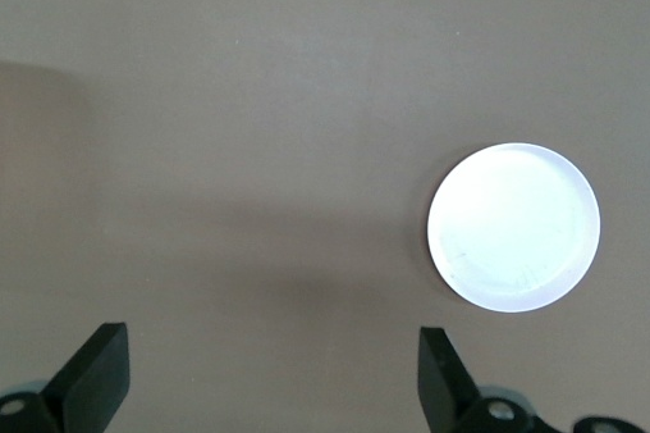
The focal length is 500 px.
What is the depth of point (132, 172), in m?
0.555
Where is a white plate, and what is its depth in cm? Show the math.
Location: (513, 232)
Edge pixels: (428, 228), (599, 228)
Size in pixels = 599 - 428 = 171 px
True size ~ 18.8 cm
Depth = focal length * true size / size in pixels = 500 * 18.8 / 171 = 55.0 cm
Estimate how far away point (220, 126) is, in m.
0.549
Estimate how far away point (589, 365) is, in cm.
55.8
